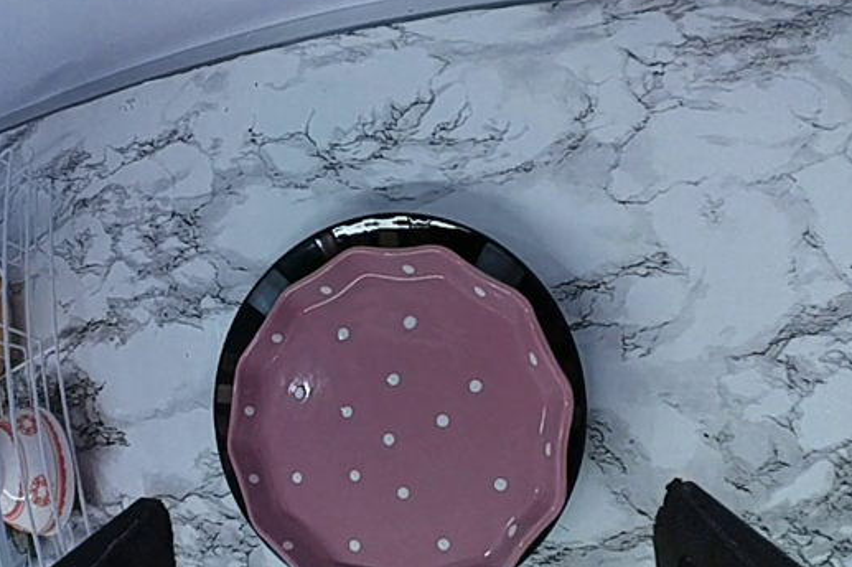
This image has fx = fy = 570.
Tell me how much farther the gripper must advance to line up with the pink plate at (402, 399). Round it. 6 inches
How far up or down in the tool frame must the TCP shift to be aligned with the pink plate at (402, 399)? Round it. down by 4 inches
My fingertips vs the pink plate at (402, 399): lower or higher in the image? lower
